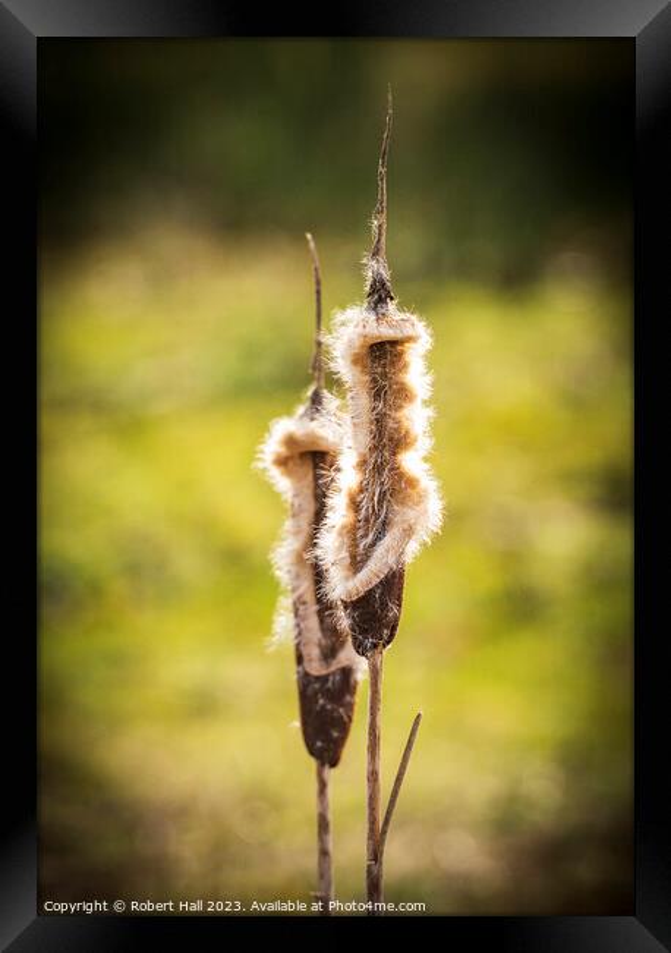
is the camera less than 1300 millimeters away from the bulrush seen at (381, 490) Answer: yes
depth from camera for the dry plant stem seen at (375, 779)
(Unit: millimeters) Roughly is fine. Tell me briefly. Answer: About 630 millimeters.
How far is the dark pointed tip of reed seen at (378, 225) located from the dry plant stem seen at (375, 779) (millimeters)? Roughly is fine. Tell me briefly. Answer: 226 millimeters or so.
